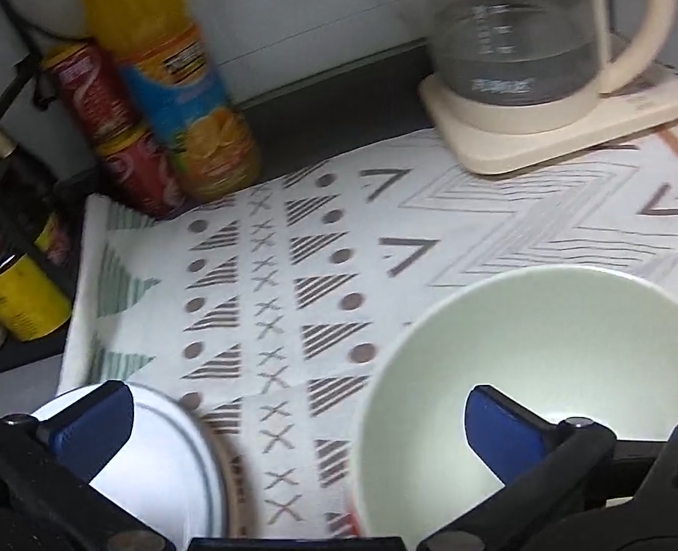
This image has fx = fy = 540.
Where in the image do you see an orange juice bottle, and how far from the camera (in cm)?
(164, 68), 39.3 centimeters
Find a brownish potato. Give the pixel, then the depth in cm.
The camera can't see the brownish potato from here.
Check whether the distance from the camera to the pale green bowl at (558, 353) is below 10 centimeters. Answer yes or no.
No.
